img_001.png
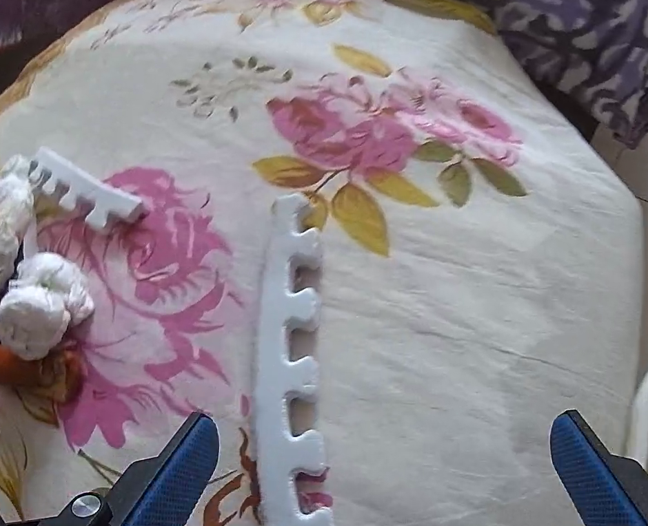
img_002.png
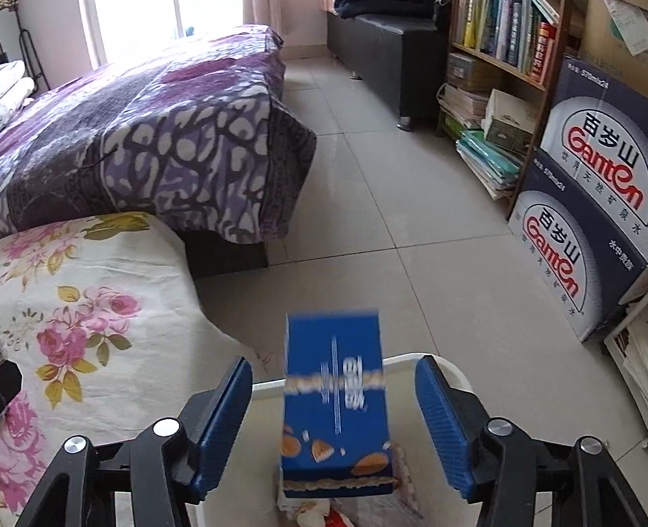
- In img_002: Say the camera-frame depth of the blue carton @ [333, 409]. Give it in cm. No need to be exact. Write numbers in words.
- Eleven centimetres.
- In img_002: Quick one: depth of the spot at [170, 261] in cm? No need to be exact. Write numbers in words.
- Forty centimetres.
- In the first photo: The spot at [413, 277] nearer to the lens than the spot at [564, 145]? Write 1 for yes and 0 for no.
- 1
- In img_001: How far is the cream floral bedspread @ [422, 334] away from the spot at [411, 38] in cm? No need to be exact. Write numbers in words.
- Twenty-three centimetres.
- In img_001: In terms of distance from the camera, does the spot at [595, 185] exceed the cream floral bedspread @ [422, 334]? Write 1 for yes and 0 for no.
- 1
